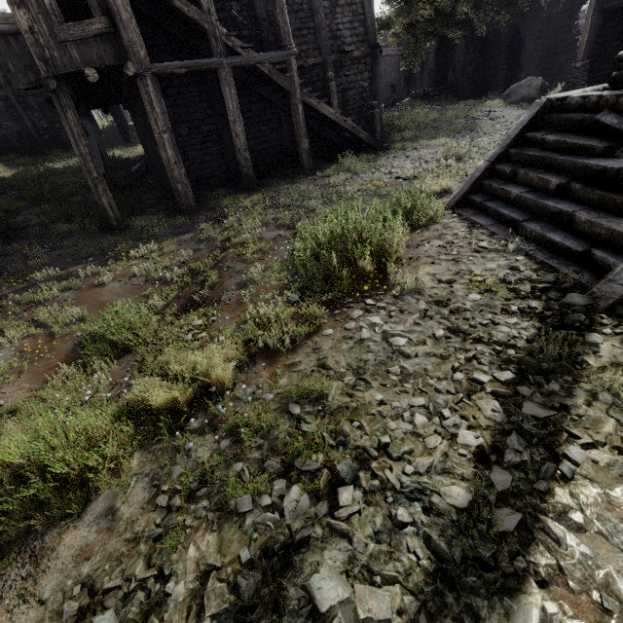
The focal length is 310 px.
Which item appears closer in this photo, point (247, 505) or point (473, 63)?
point (247, 505)

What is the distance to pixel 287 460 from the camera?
2.31 meters

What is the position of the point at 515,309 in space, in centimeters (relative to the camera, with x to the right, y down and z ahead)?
(218, -3, 333)

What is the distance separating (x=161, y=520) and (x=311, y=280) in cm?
332

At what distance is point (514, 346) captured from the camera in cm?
294

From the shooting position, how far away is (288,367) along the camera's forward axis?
3234 millimetres

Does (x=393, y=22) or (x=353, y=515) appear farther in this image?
(x=393, y=22)

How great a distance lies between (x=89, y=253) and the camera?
8.48 meters

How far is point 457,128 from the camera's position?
13547 mm

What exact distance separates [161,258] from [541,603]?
8.63 meters

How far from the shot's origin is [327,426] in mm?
2533

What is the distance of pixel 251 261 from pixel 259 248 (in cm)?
49

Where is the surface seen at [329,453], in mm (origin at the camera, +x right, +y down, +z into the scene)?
(137, 1076, 2367)

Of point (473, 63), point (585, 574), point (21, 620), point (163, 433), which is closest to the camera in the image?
point (585, 574)

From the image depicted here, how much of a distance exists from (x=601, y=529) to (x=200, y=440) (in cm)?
265

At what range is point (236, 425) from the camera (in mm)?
2705

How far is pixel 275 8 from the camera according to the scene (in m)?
9.72

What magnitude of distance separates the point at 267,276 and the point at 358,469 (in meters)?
3.56

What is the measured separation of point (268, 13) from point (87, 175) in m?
8.87

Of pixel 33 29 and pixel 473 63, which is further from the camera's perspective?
pixel 473 63

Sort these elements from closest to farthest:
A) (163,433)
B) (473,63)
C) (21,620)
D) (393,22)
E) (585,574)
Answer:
(585,574), (21,620), (163,433), (393,22), (473,63)

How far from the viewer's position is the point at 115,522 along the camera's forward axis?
2.21m

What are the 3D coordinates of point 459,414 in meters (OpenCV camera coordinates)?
(1.17, 0.81, 2.45)
